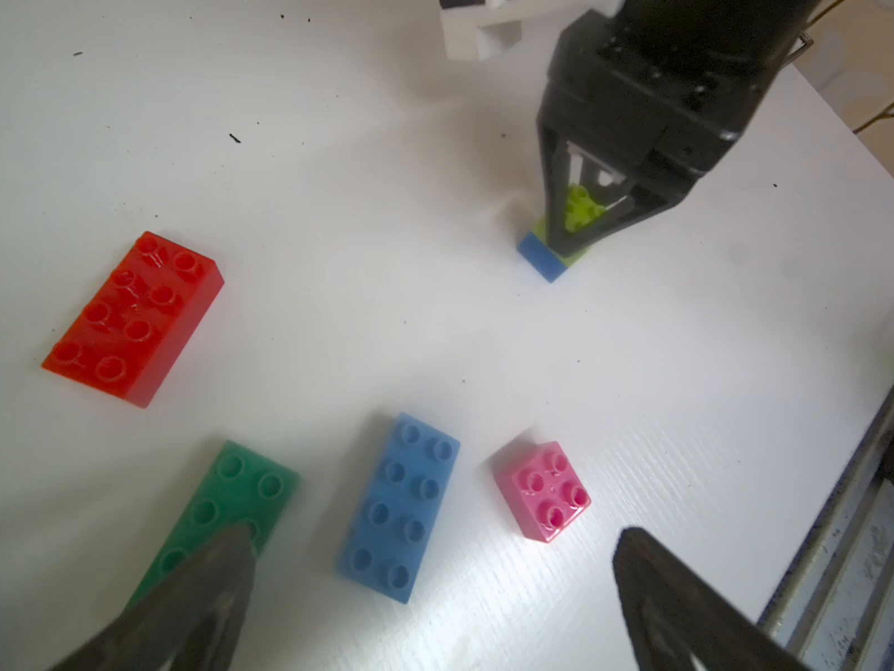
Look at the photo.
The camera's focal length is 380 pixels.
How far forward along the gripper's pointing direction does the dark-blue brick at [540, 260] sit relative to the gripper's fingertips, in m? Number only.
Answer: 0.165
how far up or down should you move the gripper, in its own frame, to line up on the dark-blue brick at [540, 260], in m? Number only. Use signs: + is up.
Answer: 0.021
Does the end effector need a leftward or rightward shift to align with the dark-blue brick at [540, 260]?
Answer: right
